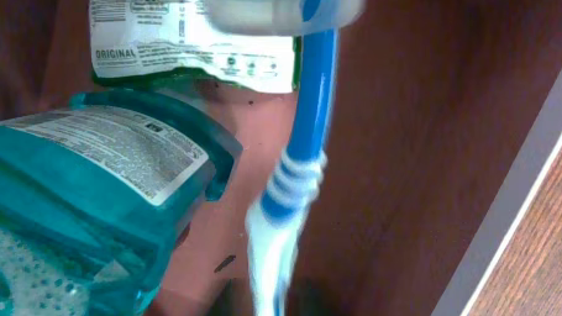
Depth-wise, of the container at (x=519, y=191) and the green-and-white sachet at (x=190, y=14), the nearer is the container.
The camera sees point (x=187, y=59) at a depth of 0.16 meters.
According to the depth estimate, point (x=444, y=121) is 0.18 meters from the camera.
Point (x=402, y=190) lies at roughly 0.20 meters from the camera.
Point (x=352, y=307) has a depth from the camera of 0.21 meters.
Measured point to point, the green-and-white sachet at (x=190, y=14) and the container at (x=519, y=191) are 0.13 meters apart.
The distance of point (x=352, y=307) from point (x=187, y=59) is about 0.15 meters.
